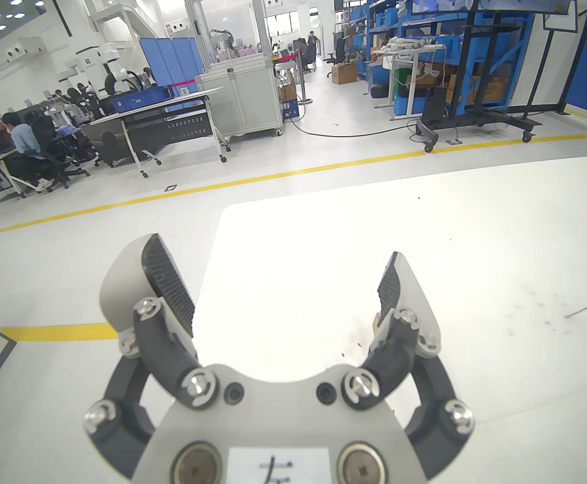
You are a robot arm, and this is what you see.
[INFO] camera range to the surface at (376, 126) (m): 2.73
[INFO] more remote of the surface at (329, 147) and the surface at (293, 174): surface at (329, 147)
[INFO] d(the surface at (329, 28), the surface at (276, 343)) (m): 7.65
[INFO] estimated depth of the surface at (329, 28) (m): 5.33
[INFO] the surface at (461, 160) / the surface at (438, 233) distance (m): 1.96
[INFO] the surface at (329, 147) → the surface at (376, 126) length (m): 0.78
[INFO] farther from viewpoint the surface at (438, 233) vs the surface at (461, 160): surface at (461, 160)
[INFO] camera-to-surface at (276, 343) distance (m): 0.27
